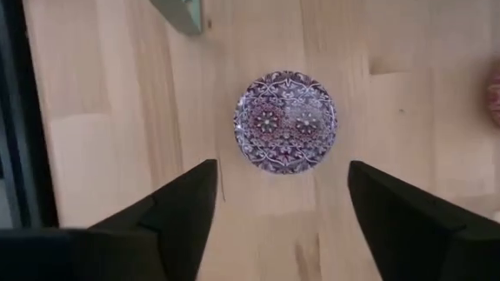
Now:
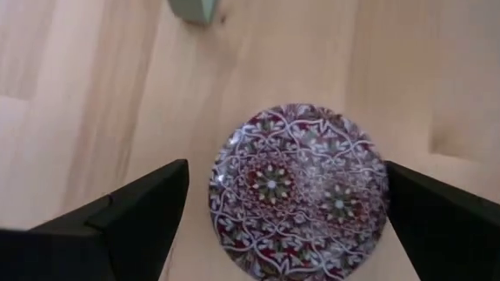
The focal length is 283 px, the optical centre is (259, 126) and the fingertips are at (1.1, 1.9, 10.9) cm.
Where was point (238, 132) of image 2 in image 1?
[241, 98]
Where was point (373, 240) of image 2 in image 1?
[330, 137]
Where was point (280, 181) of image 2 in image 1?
[271, 119]
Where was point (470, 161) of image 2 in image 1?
[400, 73]
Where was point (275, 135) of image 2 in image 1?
[262, 95]
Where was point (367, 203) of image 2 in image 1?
[322, 118]
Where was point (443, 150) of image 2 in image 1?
[380, 71]
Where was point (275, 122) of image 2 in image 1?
[260, 87]
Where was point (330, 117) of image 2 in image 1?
[291, 76]
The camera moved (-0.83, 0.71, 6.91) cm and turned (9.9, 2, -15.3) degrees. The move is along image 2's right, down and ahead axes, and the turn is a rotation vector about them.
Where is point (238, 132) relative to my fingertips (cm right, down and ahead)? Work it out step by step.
Same point in image 1: (241, 98)
Lens distortion: small
With the camera's turn undone = (241, 98) rotated by (-9.9, -2, 15.3) degrees = (233, 141)
Parallax in y = 141 - 132 = 9 px, too small to triangulate
Depth ≈ 9.3 cm
Right of the camera = (x - centre x) · depth / focal length = (238 - 259) · 9.3 / 283 = -0.7 cm
Down from the camera = (y - centre y) · depth / focal length = (132 - 126) · 9.3 / 283 = 0.2 cm
From the fingertips = (right, down, depth) - fingertips = (-0.7, 0.2, 9.3) - (1.1, 1.9, 10.9) = (-1.8, -1.7, -1.6) cm
Between the fingers? no
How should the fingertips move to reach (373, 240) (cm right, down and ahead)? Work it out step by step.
Same point in image 1: (330, 137)
Lens distortion: small
With the camera's turn undone = (330, 137) rotated by (-9.9, -2, 15.3) degrees = (309, 204)
Parallax in x = 309 - 373 = -64 px
Pixels from centre = 309 - 259 = 50 px
Depth = (focal length · move right - pixels from centre · move ahead) / parallax = (283 · (-0.83) - 50 · 6.91) / (-64) = (-234.89 - 345.5) / (-64) = -580.39 / (-64) = 9.1 cm
Right of the camera = (x - centre x) · depth / focal length = (373 - 259) · 9.1 / 283 = 3.7 cm
Down from the camera = (y - centre y) · depth / focal length = (240 - 126) · 9.1 / 283 = 3.7 cm
From the fingertips = (right, down, depth) - fingertips = (3.7, 3.7, 9.1) - (1.1, 1.9, 10.9) = (2.6, 1.8, -1.8) cm
Between the fingers? maybe
